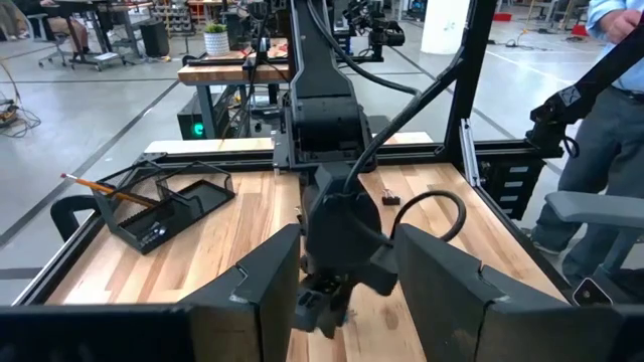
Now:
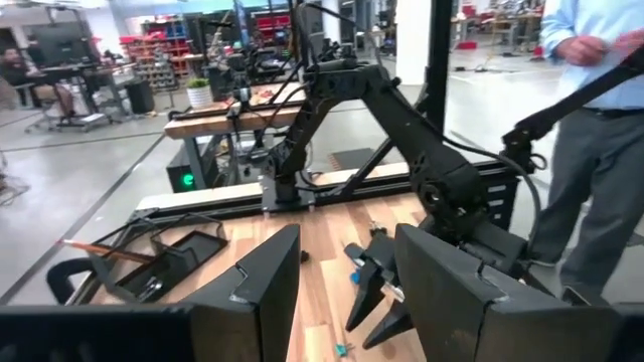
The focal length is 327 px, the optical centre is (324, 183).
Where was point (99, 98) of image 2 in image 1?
[113, 36]
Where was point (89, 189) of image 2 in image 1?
[99, 129]
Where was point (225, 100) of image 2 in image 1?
[242, 49]
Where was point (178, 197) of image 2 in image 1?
[187, 144]
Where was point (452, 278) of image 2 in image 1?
on the gripper
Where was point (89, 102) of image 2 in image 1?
[102, 39]
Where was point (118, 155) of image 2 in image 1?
[130, 97]
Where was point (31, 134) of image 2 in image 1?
[44, 68]
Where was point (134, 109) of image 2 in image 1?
[148, 51]
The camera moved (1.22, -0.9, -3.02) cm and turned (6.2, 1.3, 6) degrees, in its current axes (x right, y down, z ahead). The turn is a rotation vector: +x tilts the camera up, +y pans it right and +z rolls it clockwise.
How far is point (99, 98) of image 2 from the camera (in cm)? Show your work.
In image 1: (113, 36)
Lens distortion: small
Corrected for the turn = (113, 36) rotated by (-6.2, -1.3, -6) degrees = (98, 97)
Shift in x = 98 − 99 = -1 px, too small to triangulate
Depth ≈ 527.3 cm
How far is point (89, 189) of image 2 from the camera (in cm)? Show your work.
In image 1: (99, 129)
Lens distortion: small
Corrected for the turn = (99, 129) rotated by (-6.2, -1.3, -6) degrees = (87, 188)
Shift in x = 87 − 89 = -2 px, too small to triangulate
Depth ≈ 311.4 cm
